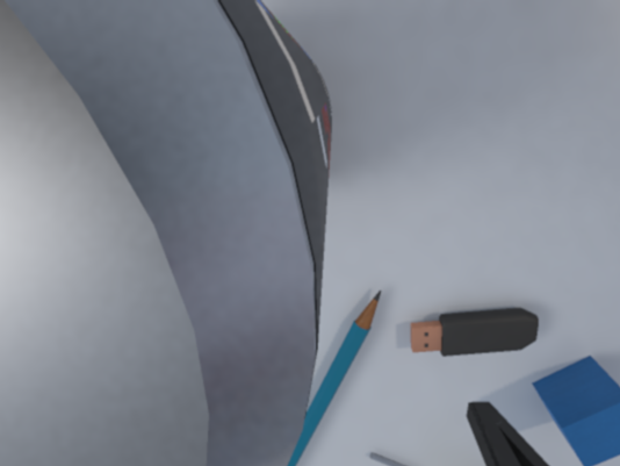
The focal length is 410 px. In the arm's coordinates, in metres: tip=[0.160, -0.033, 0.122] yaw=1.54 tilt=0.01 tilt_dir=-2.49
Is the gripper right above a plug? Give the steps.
Plug: at (476, 332)
Going straight down, the gripper lands at: (335, 280)
Offset right in the picture ≈ 0.056 m
Offset up in the picture ≈ -0.019 m
Picture right, in the arm's axes = (cos(yaw), sin(yaw)) = (cos(1.54), sin(1.54)) = (0.031, 1.000)
Picture up, in the arm's axes = (-sin(yaw), cos(yaw)) = (-1.000, 0.031)
Move = offset right * picture right + offset up * picture up = 0.056 * (0.031, 1.000) + (-0.019) * (-1.000, 0.031) = (0.021, 0.055) m
Target = tip + move = (0.160, -0.033) + (0.021, 0.055) = (0.181, 0.022) m
Distance to move = sqrt(0.021^2 + 0.055^2) = 0.059 m
Lined up (within 0.02 m)? 0.059 >= 0.02, so no
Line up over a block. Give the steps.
Block: at (591, 411)
Going straight down, the gripper lands at: (335, 280)
Offset right in the picture ≈ 0.097 m
Offset up in the picture ≈ -0.044 m
Picture right, in the arm's axes = (cos(yaw), sin(yaw)) = (cos(1.54), sin(1.54)) = (0.031, 1.000)
Picture up, in the arm's axes = (-sin(yaw), cos(yaw)) = (-1.000, 0.031)
Move = offset right * picture right + offset up * picture up = 0.097 * (0.031, 1.000) + (-0.044) * (-1.000, 0.031) = (0.047, 0.096) m
Target = tip + move = (0.160, -0.033) + (0.047, 0.096) = (0.207, 0.063) m
Distance to move = sqrt(0.047^2 + 0.096^2) = 0.107 m
Already lined up (within 0.02 m)? 0.107 >= 0.02, so no
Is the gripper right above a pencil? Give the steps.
Pencil: at (330, 387)
Going straight down, the gripper lands at: (335, 280)
Offset right in the picture ≈ -0.003 m
Offset up in the picture ≈ -0.046 m
Picture right, in the arm's axes = (cos(yaw), sin(yaw)) = (cos(1.54), sin(1.54)) = (0.031, 1.000)
Picture up, in the arm's axes = (-sin(yaw), cos(yaw)) = (-1.000, 0.031)
Move = offset right * picture right + offset up * picture up = -0.003 * (0.031, 1.000) + (-0.046) * (-1.000, 0.031) = (0.046, -0.004) m
Target = tip + move = (0.160, -0.033) + (0.046, -0.004) = (0.206, -0.037) m
Distance to move = sqrt(0.046^2 + (-0.004)^2) = 0.046 m
Lined up (within 0.02 m)? 0.046 >= 0.02, so no
